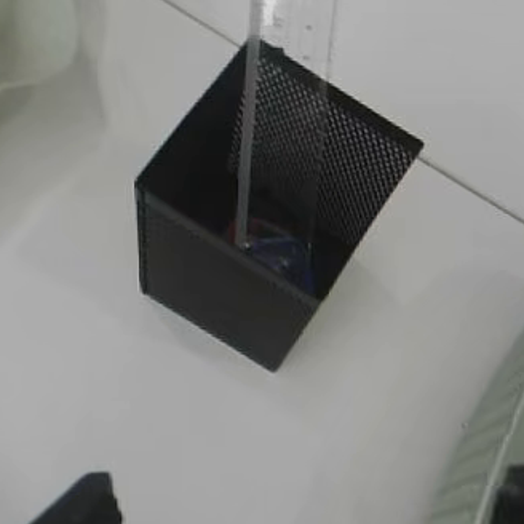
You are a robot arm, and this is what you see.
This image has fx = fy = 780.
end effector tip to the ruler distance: 19.3 cm
